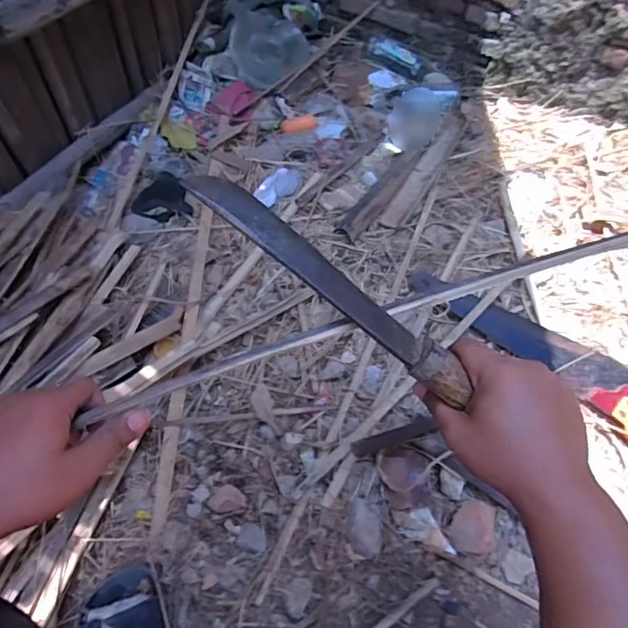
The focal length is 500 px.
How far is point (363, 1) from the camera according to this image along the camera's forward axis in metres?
1.264

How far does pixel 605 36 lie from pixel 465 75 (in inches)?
12.01

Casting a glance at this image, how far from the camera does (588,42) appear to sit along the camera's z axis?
110.2 cm

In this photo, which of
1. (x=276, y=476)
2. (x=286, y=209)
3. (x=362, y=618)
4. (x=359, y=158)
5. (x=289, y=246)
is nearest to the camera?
(x=289, y=246)

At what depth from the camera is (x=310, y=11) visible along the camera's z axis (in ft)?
4.264

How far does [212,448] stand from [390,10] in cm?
112.7

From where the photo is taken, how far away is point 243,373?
2.779 ft

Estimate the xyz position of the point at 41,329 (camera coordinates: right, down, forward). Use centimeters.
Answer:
(-41.7, 2.4, 76.6)

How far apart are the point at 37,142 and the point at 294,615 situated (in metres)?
0.946

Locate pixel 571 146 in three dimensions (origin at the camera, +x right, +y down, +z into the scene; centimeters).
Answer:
(57.6, -37.5, 111.8)

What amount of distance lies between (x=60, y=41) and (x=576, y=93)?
112.5cm

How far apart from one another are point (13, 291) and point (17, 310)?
52mm

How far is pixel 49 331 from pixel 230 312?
28.2cm

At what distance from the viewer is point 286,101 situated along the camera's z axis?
1.189 metres

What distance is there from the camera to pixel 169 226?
0.977 m

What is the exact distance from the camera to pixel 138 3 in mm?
1052

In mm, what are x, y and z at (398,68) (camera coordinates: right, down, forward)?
(215, -626, 1276)

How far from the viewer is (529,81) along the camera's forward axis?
3.920 ft

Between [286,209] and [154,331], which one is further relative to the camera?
[286,209]

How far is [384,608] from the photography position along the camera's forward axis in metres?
0.680

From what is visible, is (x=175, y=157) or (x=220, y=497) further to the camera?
(x=175, y=157)

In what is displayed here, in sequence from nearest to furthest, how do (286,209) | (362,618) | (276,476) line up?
(362,618) < (276,476) < (286,209)

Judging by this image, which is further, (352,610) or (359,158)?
(359,158)
